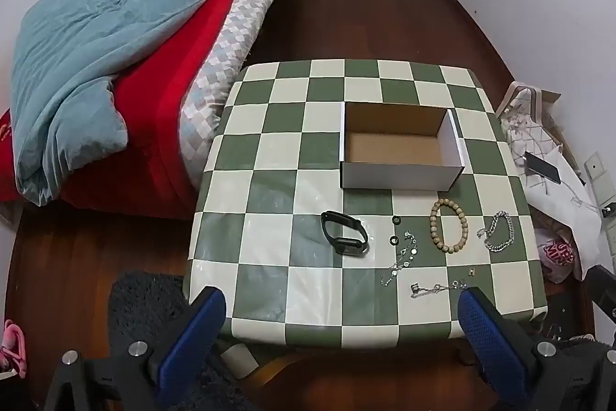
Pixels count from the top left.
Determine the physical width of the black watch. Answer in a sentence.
The width of the black watch is 0.062 metres.
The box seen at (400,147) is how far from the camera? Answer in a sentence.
The camera is separated from the box seen at (400,147) by 0.476 metres.
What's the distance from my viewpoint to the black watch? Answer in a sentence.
The depth of the black watch is 0.376 metres.
